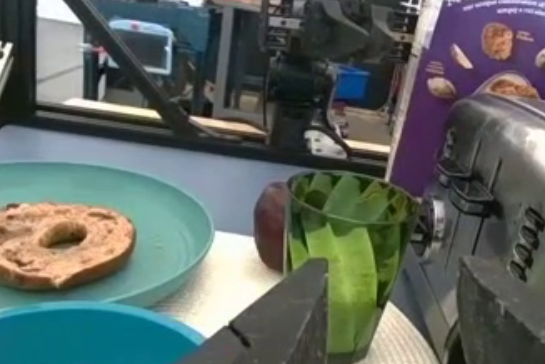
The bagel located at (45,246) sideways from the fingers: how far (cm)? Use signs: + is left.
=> 22.7
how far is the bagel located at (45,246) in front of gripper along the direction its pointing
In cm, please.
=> 25.7
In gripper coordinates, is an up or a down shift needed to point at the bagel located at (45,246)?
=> down
